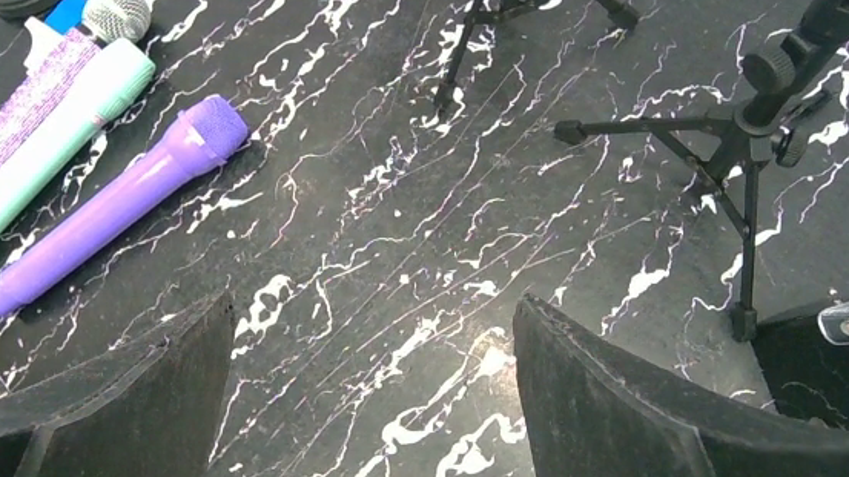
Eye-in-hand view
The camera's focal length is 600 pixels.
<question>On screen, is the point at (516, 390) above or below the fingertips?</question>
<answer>below</answer>
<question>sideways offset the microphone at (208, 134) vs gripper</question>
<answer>left 12.2 centimeters</answer>
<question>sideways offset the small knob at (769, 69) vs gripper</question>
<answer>right 16.8 centimeters</answer>
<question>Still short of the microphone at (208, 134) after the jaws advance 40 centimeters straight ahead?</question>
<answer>no</answer>
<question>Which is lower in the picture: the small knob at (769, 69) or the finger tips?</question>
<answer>the finger tips</answer>
